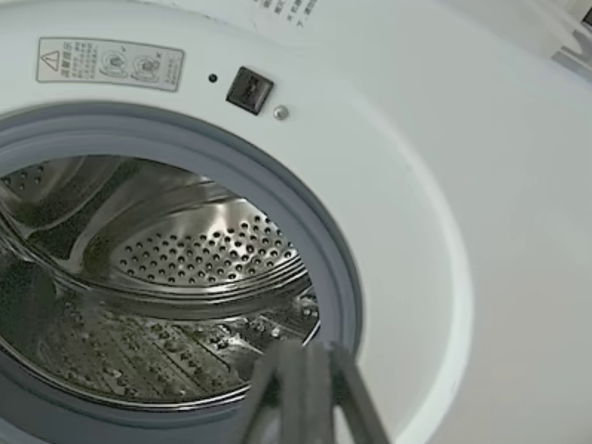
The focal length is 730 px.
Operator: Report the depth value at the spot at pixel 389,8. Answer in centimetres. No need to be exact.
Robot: It's roughly 40 cm from the lens.
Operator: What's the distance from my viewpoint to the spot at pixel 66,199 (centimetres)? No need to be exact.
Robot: It's about 90 cm away.
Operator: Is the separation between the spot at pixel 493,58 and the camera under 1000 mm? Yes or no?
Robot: yes
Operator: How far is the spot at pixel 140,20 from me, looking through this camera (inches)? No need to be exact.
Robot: That's 17 in.
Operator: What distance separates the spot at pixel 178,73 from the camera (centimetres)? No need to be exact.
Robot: 44 cm, roughly.
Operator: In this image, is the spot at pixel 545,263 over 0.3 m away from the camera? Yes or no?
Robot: yes
